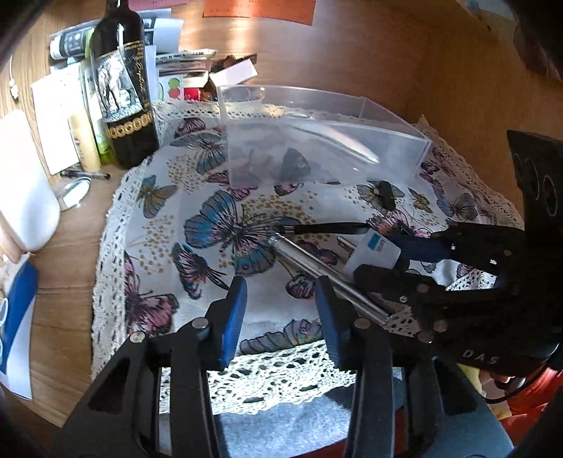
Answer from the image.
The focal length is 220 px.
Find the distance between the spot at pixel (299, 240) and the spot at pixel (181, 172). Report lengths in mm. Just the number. 149
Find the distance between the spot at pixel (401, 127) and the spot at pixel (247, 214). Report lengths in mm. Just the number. 254
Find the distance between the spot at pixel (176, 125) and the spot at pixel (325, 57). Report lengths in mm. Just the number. 328
